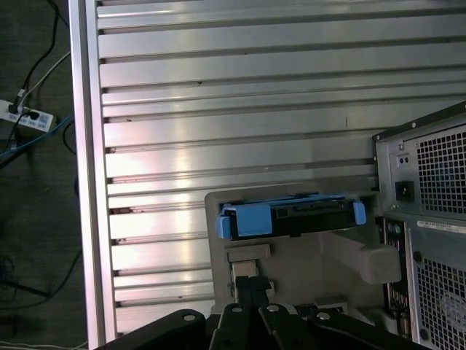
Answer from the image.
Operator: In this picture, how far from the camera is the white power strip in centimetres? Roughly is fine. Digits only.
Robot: 119
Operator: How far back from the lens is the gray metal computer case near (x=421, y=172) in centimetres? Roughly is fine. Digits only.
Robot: 31
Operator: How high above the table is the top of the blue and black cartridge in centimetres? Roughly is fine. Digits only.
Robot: 17
